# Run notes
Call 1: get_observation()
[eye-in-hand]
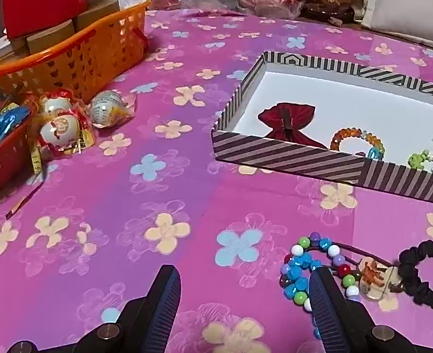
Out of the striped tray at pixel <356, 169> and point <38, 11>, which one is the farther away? point <38, 11>
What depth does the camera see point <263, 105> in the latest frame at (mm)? around 385 mm
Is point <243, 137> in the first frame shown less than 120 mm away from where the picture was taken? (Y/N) N
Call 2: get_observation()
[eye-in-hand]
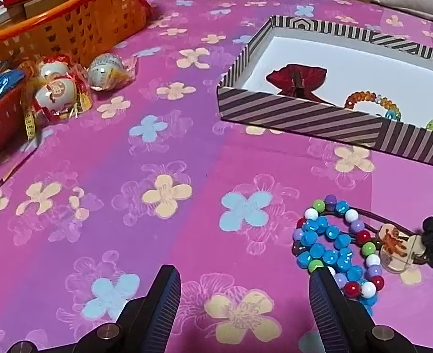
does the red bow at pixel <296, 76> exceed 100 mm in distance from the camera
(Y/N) Y
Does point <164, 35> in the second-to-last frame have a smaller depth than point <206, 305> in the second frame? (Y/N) N
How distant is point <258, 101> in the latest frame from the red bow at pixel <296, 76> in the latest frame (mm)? around 72 mm
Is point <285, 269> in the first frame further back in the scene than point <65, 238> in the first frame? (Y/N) N
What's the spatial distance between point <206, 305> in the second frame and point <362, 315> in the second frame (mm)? around 110 mm
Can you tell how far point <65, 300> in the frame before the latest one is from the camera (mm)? around 211 mm
